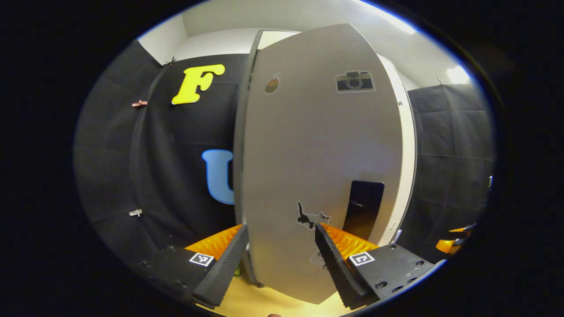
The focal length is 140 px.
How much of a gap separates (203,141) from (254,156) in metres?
0.489

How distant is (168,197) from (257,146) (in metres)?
0.706

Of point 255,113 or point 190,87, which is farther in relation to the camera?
point 190,87

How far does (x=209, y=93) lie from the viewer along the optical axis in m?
0.609

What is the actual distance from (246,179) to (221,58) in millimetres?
891

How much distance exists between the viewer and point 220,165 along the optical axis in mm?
618

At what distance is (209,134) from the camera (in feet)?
2.010

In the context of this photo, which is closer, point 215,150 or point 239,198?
point 239,198

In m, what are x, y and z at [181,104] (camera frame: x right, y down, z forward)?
(-0.547, -0.341, 0.578)

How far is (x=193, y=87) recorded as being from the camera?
0.585m

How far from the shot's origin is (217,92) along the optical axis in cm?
61.7

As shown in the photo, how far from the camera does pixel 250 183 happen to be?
265 mm

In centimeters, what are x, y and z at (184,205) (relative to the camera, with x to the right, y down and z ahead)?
(-51.7, 28.4, 58.5)

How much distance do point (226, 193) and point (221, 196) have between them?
0.033 metres

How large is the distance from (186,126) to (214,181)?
358 mm

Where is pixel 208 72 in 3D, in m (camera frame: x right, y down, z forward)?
(-0.433, -0.581, 0.601)

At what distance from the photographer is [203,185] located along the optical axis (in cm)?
60.8

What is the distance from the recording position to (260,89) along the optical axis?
0.809 ft

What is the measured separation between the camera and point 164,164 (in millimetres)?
559

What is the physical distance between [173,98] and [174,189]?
58.6cm
